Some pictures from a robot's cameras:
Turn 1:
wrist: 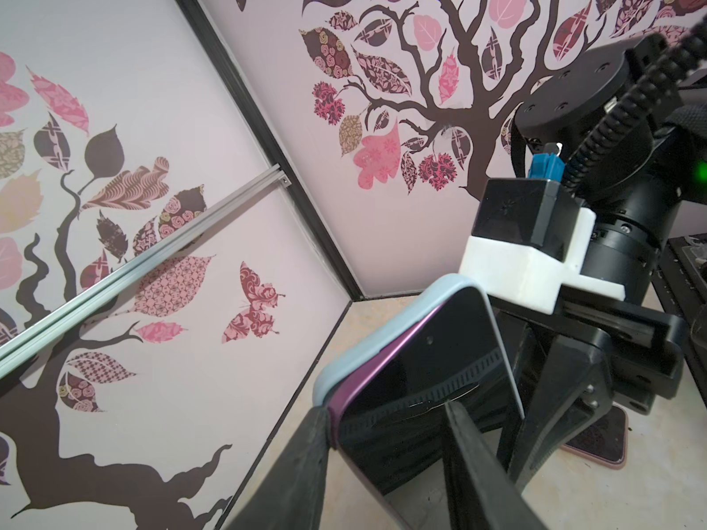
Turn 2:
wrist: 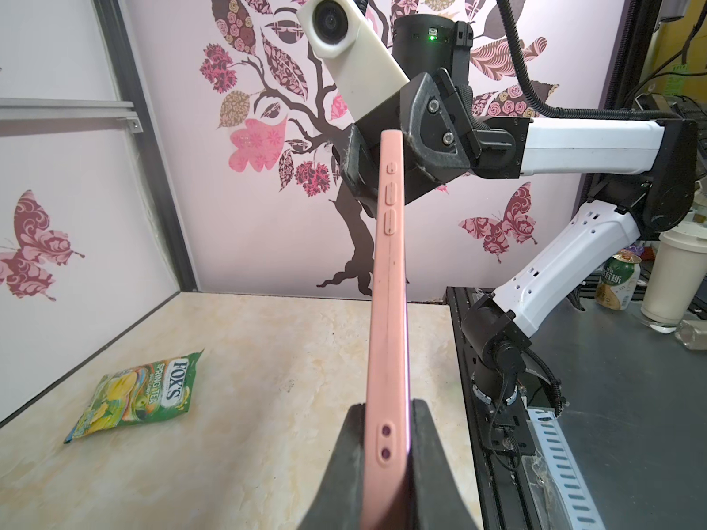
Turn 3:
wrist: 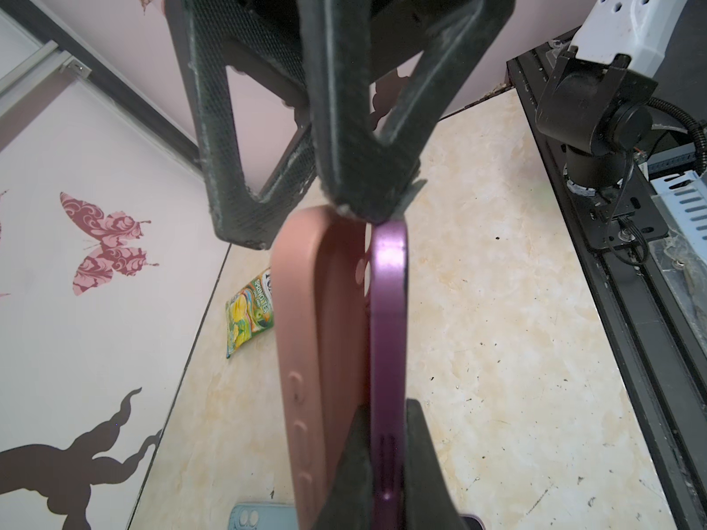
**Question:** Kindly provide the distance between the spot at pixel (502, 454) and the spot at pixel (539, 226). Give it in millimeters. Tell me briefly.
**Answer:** I'd say 250 millimeters.

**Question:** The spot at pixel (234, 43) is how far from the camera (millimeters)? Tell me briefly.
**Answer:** It's about 98 millimeters away.

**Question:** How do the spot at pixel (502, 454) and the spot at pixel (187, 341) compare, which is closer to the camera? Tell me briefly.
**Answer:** The spot at pixel (502, 454), by the look of it.

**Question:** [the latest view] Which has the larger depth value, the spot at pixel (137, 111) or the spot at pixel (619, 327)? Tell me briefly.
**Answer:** The spot at pixel (137, 111) is the farther one.

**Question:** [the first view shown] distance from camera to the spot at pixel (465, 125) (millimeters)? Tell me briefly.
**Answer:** 563 millimeters or so.

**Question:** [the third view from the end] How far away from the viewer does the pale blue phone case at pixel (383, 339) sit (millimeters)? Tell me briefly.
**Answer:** Close to 100 millimeters.

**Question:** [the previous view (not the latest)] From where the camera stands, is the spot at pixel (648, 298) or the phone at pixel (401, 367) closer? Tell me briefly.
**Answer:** The phone at pixel (401, 367) is nearer.

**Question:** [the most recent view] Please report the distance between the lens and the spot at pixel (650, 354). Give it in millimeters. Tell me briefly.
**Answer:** The spot at pixel (650, 354) sits about 248 millimeters away.

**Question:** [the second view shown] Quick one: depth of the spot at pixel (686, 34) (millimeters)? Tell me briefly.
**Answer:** That's 432 millimeters.

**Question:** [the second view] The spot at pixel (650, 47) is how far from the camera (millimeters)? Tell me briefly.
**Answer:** It's roughly 464 millimeters from the lens.

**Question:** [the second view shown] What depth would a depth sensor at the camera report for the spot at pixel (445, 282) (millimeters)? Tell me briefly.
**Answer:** Somewhere near 757 millimeters.

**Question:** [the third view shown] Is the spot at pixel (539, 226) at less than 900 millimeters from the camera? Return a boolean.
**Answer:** True

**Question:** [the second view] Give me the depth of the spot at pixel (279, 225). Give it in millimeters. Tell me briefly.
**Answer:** It's about 784 millimeters away.

